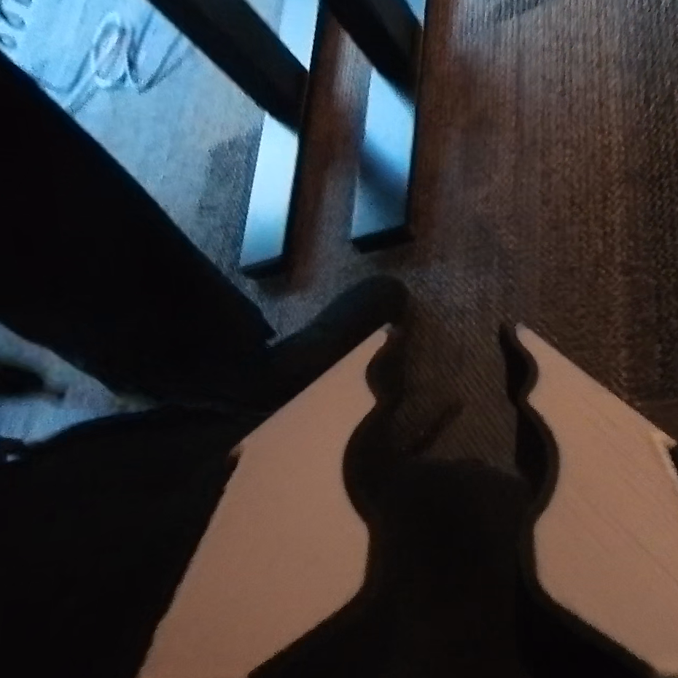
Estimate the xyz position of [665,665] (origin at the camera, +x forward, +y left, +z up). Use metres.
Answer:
(0.055, -0.036, -0.036)

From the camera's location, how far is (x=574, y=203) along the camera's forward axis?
1.854 ft

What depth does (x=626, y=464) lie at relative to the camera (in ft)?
0.273

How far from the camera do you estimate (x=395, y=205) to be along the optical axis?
681mm

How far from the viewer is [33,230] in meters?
0.508

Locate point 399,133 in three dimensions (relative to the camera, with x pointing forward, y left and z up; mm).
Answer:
(726, -84, 240)

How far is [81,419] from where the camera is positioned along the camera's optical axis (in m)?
0.978

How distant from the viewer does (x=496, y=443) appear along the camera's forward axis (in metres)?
0.522

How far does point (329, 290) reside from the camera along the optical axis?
0.743 meters

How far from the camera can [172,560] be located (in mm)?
79

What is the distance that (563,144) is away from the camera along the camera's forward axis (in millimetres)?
600
